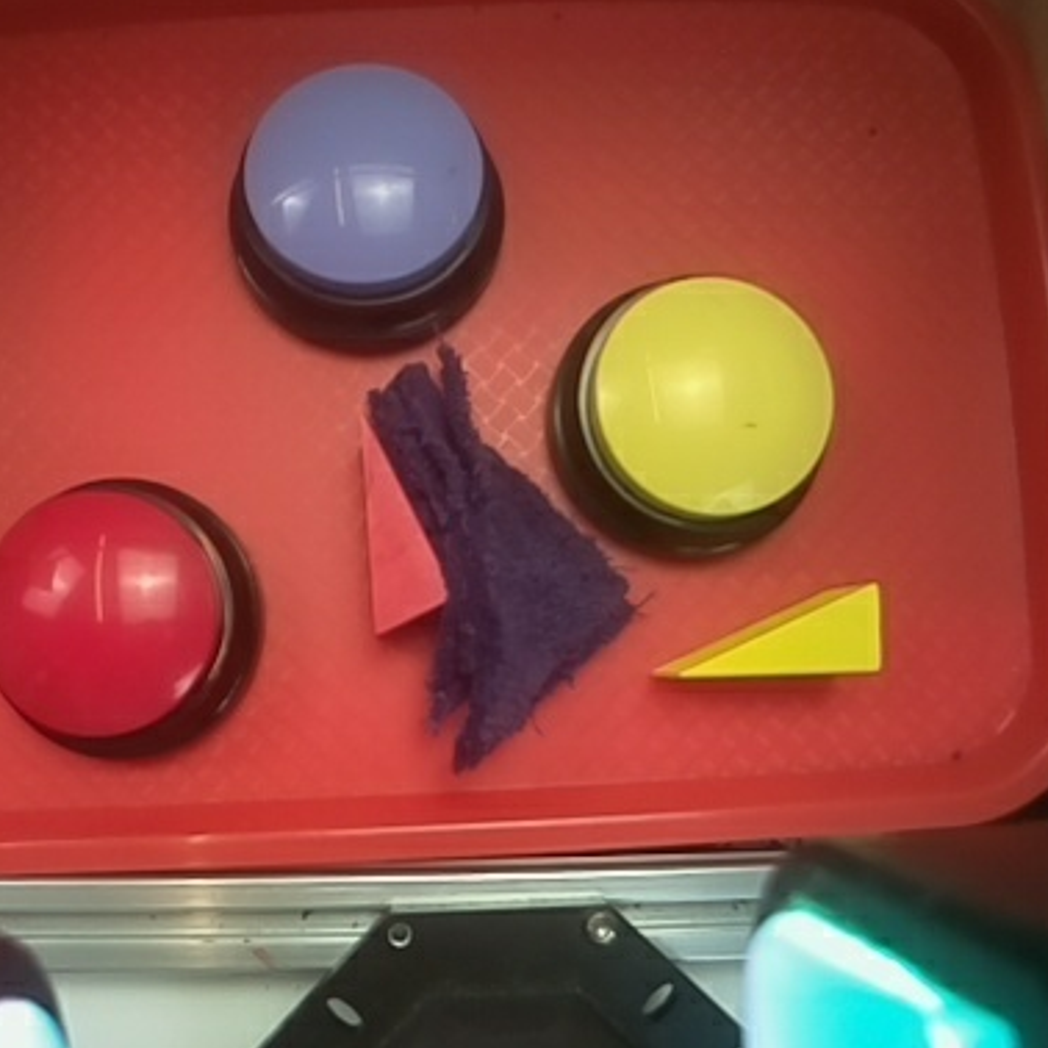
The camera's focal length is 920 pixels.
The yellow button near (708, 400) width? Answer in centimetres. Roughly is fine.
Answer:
7 centimetres.
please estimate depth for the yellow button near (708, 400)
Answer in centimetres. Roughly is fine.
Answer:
26 centimetres.
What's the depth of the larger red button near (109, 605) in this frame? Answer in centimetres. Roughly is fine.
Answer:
25 centimetres.
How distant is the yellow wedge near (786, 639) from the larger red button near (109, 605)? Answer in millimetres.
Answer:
191 millimetres.
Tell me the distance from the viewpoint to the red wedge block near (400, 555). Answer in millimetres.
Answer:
262 millimetres.
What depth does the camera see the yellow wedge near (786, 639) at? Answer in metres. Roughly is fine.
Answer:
0.26 metres.
